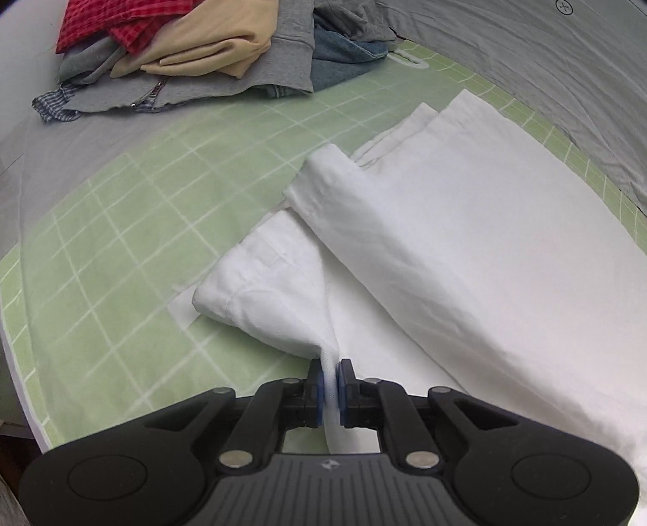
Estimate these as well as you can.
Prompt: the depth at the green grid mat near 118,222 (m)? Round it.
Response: 0.21 m

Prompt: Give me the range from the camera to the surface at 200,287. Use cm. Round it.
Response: 16 cm

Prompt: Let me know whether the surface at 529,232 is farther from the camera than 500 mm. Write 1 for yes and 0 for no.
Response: 0

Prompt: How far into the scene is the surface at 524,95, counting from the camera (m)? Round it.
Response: 0.39 m

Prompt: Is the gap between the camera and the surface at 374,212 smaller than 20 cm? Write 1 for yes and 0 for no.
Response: 1

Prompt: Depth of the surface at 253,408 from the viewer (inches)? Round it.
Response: 3 in

